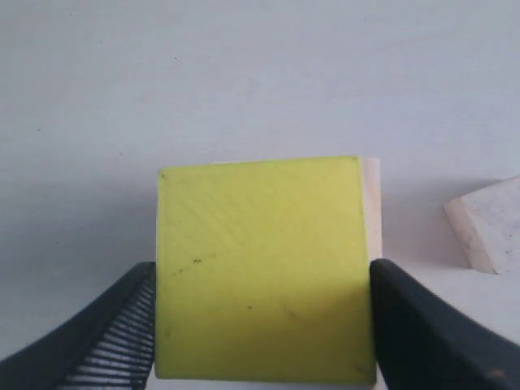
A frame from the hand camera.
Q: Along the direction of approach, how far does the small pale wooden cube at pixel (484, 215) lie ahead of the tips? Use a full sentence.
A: The remaining forward travel before the fingers are even with the small pale wooden cube at pixel (484, 215) is 7.4 centimeters.
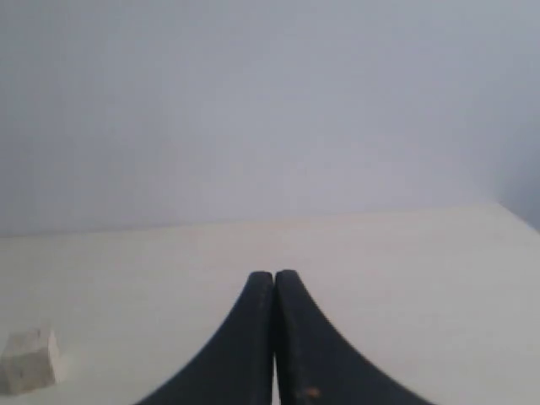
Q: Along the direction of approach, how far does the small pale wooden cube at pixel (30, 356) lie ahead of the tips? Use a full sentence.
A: The remaining forward travel before the fingers are even with the small pale wooden cube at pixel (30, 356) is 21.5 centimeters.
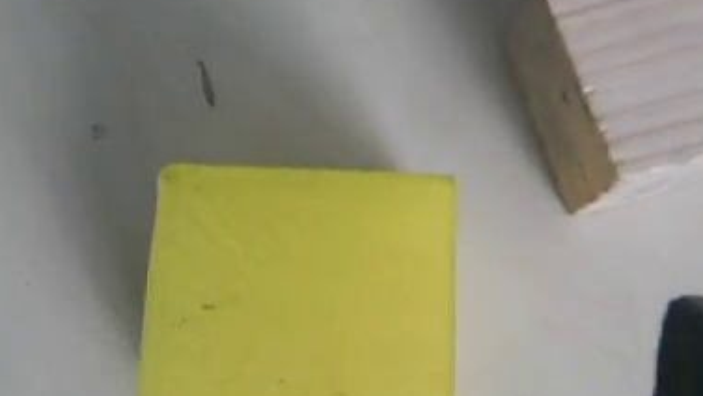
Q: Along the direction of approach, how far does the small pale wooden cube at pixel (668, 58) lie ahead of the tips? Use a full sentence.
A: The remaining forward travel before the fingers are even with the small pale wooden cube at pixel (668, 58) is 8.6 centimeters.
